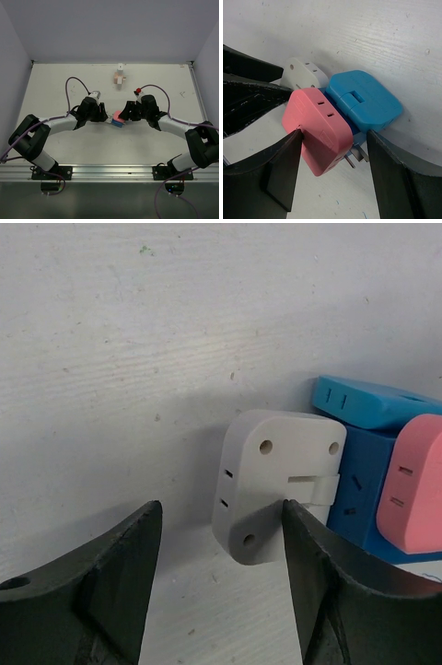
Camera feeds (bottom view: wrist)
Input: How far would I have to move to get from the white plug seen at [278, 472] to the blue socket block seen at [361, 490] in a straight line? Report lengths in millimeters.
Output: about 37 millimeters
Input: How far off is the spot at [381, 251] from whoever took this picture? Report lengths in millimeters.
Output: about 215 millimeters
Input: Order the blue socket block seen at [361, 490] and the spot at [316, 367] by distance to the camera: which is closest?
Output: the blue socket block seen at [361, 490]
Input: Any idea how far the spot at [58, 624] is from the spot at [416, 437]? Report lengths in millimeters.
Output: about 125 millimeters
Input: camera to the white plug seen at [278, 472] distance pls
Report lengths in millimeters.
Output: about 146 millimeters
